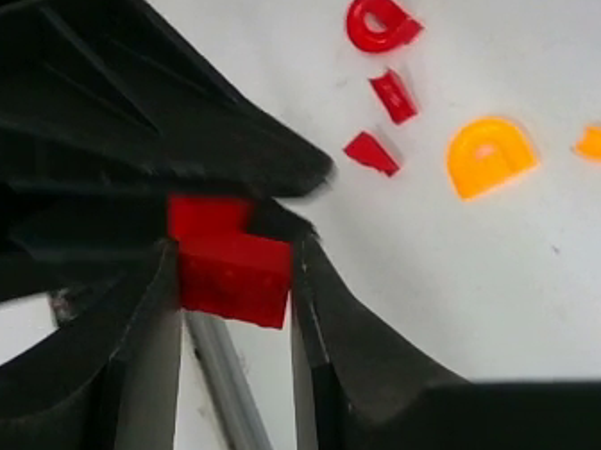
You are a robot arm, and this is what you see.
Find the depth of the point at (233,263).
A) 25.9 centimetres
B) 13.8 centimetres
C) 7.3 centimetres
B

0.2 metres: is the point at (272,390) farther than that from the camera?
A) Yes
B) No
A

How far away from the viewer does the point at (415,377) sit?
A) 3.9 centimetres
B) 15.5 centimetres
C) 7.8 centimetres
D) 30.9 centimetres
C

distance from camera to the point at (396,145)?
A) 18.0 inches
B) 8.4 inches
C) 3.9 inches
A

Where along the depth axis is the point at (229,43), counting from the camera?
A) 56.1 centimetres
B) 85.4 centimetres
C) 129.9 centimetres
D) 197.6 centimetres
A

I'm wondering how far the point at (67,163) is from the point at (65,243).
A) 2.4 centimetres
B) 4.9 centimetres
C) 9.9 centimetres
A

